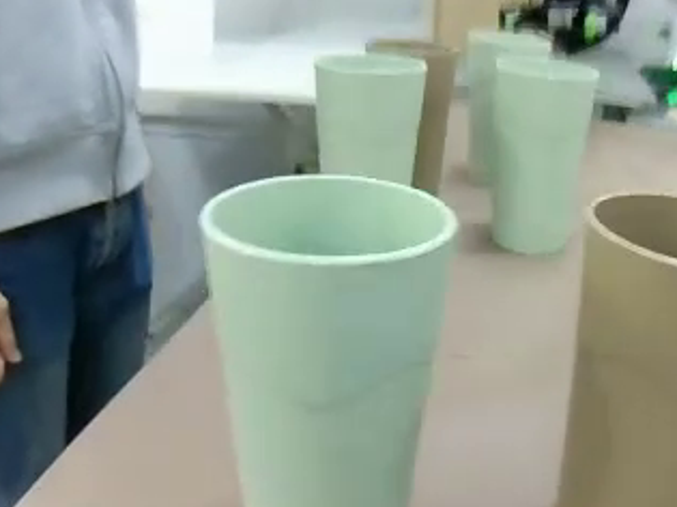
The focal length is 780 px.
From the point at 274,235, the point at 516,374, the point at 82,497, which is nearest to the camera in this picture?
the point at 274,235

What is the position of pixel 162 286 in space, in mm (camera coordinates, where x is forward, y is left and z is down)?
(2476, 567, 100)

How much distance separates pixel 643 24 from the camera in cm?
302.8

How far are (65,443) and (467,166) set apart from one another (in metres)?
0.580

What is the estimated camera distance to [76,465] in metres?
0.389

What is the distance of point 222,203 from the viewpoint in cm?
28.3

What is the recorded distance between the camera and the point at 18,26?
2.134 ft

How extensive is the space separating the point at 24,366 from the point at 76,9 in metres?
0.369

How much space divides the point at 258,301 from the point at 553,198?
0.458 metres

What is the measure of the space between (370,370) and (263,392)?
1.50 inches

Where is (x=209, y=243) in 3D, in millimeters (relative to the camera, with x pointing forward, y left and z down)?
(254, 42, -4)

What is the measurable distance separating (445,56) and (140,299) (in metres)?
0.484

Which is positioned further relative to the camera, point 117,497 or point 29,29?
point 29,29

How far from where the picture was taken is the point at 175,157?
236.9 cm

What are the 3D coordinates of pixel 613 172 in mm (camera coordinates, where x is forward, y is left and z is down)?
(912, -333, -103)

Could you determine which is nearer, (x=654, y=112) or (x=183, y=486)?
(x=183, y=486)

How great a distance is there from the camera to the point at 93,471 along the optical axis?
1.261ft

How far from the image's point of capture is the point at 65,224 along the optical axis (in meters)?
0.763

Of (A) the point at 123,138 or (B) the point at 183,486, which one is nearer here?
(B) the point at 183,486

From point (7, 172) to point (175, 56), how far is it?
3.426 ft

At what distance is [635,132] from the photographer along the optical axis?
3.710ft

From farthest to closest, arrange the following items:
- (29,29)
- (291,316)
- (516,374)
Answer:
(29,29), (516,374), (291,316)

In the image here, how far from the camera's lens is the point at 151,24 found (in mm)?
1537
